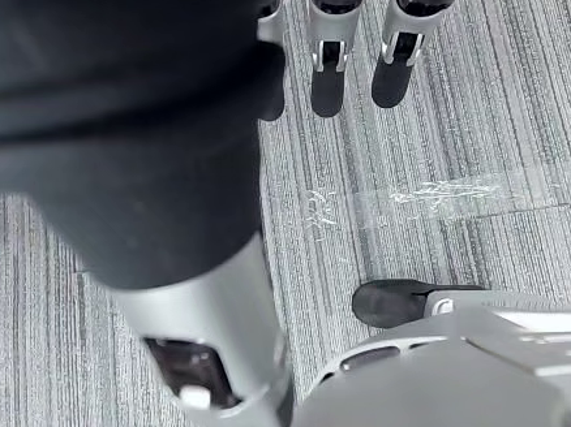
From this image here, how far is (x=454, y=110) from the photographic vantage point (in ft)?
1.883

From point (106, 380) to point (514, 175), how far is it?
0.710 meters

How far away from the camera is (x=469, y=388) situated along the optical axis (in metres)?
0.089

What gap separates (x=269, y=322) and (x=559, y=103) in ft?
2.068

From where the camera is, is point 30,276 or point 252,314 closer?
point 252,314

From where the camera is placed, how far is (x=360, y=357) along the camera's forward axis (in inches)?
7.41

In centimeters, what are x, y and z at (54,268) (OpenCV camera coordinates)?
(-42.0, 10.0, 72.0)

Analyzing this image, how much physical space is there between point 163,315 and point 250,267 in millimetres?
15

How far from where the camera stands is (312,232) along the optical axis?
608 millimetres

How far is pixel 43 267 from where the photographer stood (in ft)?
2.383

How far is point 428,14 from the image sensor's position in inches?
5.27

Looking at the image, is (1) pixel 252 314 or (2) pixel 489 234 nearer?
(1) pixel 252 314

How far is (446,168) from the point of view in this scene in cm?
56.9

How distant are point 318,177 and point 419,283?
0.211m

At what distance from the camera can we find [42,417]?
2.282ft

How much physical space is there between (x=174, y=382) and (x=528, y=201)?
0.589 metres

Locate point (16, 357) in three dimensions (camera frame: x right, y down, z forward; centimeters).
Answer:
(-48.8, 26.0, 72.4)

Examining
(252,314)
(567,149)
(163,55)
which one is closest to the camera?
(163,55)

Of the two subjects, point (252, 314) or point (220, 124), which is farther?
point (252, 314)

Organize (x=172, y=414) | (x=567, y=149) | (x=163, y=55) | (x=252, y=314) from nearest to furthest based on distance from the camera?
1. (x=163, y=55)
2. (x=252, y=314)
3. (x=567, y=149)
4. (x=172, y=414)

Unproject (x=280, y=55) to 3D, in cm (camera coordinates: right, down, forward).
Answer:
(-0.1, -2.6, 6.3)

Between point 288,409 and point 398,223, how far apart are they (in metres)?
0.516

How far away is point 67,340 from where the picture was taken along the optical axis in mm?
697
